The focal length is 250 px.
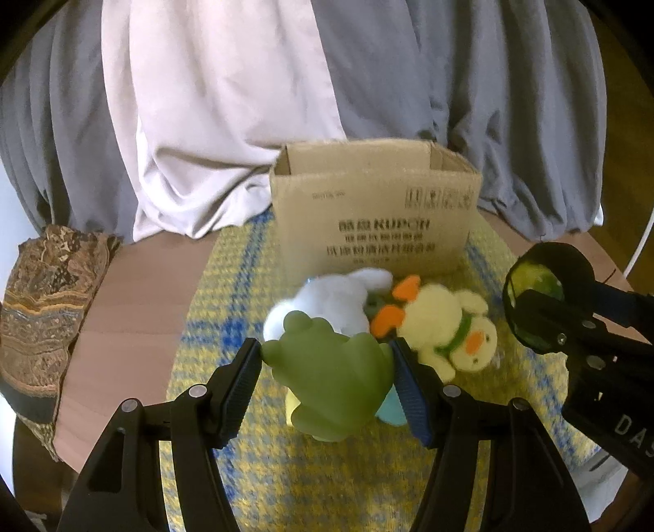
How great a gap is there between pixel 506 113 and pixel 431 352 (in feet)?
1.83

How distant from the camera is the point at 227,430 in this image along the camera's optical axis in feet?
0.21

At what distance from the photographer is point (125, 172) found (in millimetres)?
445

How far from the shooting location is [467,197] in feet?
0.76

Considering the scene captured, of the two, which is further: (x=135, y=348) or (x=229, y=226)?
(x=229, y=226)

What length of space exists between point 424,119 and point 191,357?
0.55 metres

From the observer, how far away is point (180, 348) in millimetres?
271

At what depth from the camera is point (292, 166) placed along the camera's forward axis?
35.0 centimetres

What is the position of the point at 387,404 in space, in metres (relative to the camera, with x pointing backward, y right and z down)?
(-0.193, 0.054, 0.108)

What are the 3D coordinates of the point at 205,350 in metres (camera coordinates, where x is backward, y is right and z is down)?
(-0.269, -0.143, 0.087)

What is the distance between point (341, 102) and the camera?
425mm

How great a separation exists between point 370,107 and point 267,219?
1.000ft

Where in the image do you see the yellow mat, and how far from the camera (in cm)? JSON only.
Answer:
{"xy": [229, 287], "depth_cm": 34.3}

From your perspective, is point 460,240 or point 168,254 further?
point 168,254

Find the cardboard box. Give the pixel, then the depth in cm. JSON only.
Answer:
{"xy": [374, 213], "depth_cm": 25.1}

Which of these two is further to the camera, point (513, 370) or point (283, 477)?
point (513, 370)

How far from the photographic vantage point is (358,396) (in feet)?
0.29

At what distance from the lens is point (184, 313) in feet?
1.04

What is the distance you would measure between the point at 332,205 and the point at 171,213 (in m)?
0.32
